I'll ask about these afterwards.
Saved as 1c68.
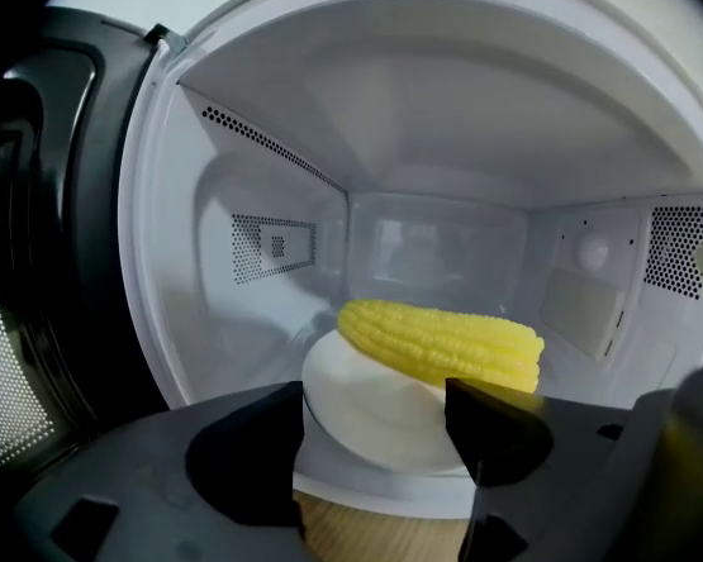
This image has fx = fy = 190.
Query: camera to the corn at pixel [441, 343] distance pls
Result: ~88 millimeters
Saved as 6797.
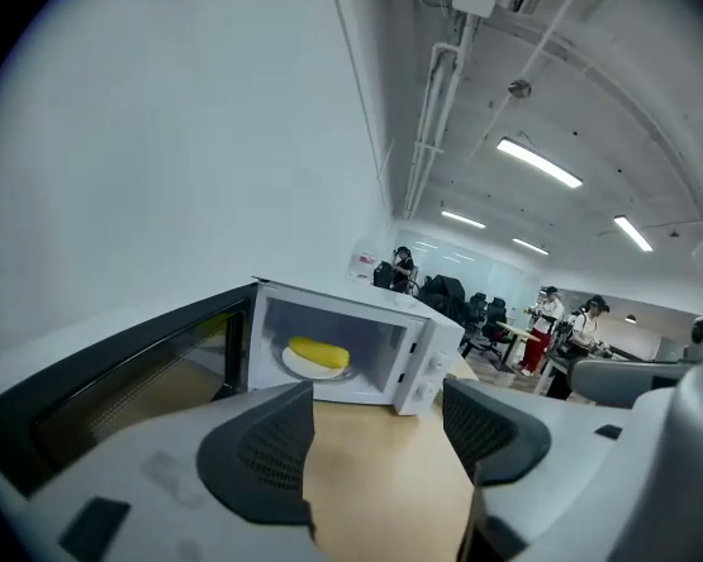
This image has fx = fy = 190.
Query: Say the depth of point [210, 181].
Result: ~411 millimeters
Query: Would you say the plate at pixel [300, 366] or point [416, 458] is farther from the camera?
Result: the plate at pixel [300, 366]
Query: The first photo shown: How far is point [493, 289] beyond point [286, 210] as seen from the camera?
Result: ~73 millimeters
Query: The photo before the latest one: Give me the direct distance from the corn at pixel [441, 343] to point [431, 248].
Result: ~226 millimeters
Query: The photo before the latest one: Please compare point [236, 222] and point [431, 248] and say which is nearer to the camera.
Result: point [236, 222]
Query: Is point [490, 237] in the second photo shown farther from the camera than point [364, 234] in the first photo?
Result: yes
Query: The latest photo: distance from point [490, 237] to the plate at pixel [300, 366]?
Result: ~5330 millimeters
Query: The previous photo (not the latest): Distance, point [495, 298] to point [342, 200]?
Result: ~293 millimeters
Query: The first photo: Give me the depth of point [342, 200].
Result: ~282 millimeters
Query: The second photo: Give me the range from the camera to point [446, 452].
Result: ~277 millimeters
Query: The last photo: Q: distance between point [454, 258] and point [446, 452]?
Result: ~4786 millimeters
